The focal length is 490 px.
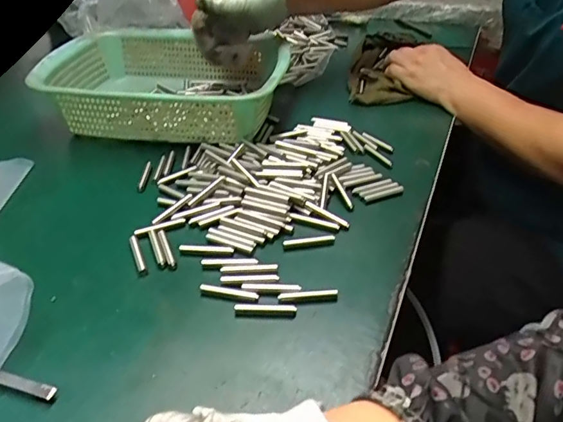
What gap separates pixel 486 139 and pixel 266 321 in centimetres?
43.0

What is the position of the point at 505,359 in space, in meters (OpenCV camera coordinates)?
(0.121, 0.080, 0.264)

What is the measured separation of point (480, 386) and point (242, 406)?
15.3cm

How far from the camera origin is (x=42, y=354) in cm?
35.4

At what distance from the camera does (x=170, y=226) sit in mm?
469

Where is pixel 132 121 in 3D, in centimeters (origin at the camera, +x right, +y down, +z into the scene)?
(-17.6, -10.5, 57.8)

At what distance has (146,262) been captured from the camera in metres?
0.434

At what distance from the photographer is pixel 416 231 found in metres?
0.473

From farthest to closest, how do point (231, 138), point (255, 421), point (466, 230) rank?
point (466, 230) > point (231, 138) > point (255, 421)

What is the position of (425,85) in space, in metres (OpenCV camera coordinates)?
(0.208, -0.181, 0.708)

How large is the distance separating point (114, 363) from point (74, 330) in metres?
0.047

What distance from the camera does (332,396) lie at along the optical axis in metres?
0.331

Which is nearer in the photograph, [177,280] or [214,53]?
[177,280]

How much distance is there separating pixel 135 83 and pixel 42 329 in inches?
18.11

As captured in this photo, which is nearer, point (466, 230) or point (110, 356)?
point (110, 356)

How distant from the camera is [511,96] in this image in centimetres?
62.2

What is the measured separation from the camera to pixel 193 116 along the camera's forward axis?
0.557m

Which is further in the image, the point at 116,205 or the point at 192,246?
the point at 116,205

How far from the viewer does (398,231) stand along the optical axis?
48.3cm

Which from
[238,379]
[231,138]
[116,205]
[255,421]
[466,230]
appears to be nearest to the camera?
[255,421]

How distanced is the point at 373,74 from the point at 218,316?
1.663 ft

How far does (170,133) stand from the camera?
583 mm

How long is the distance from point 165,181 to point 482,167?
42.6 cm
